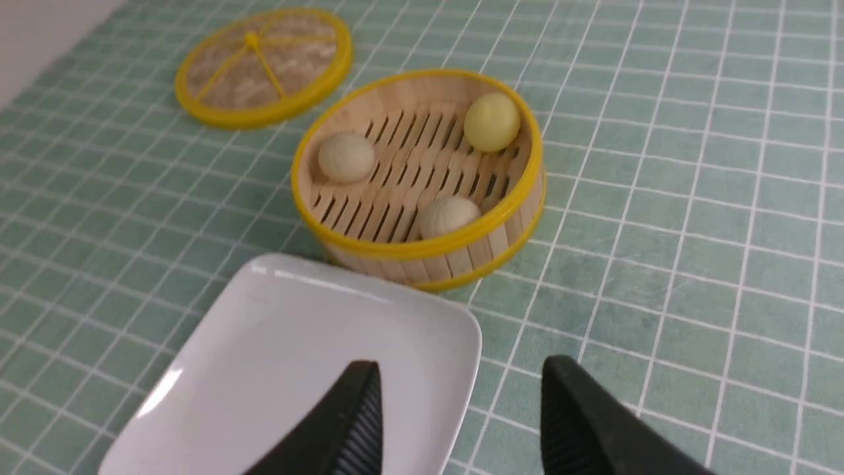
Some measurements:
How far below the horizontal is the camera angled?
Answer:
About 50 deg.
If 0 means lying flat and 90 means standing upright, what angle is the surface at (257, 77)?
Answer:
About 8 deg.
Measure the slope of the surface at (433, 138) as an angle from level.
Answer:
About 0 deg.
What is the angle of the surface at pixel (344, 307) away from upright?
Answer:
About 75 deg.
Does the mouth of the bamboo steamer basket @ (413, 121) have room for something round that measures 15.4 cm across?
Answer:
Yes.
